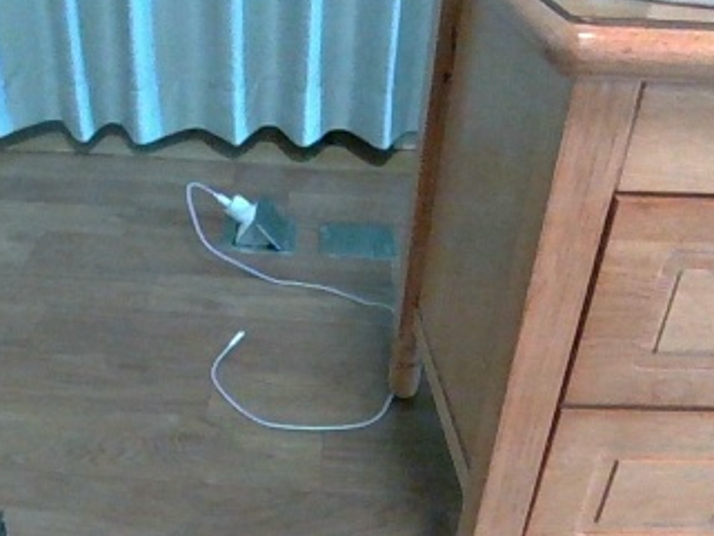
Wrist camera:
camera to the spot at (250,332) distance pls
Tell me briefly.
114.2 cm from the camera.
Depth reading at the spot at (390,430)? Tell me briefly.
Close to 98.9 cm.
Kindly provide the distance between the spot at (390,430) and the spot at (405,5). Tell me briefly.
Estimated: 84.0 cm.
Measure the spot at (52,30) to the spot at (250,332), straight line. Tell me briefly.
Looks like 74.5 cm.
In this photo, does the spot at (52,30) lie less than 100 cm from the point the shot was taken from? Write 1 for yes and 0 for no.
0
